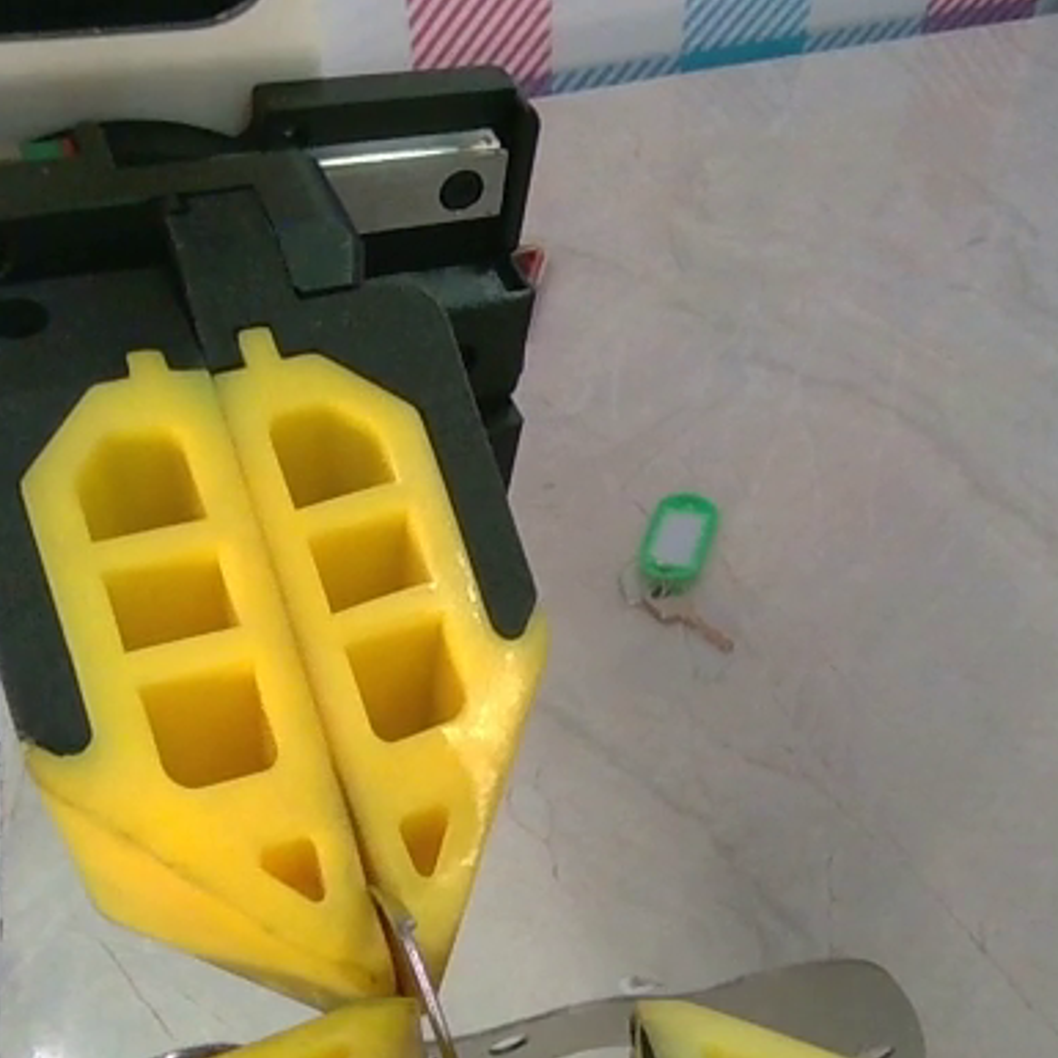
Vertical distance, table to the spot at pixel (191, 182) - 21.8cm.
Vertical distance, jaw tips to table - 17.9cm.
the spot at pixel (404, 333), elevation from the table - 20.8cm.
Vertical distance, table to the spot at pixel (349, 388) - 20.7cm.
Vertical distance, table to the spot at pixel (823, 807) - 0.0cm.
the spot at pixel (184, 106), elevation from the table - 21.8cm.
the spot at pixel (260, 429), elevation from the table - 20.8cm.
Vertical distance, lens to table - 27.3cm.
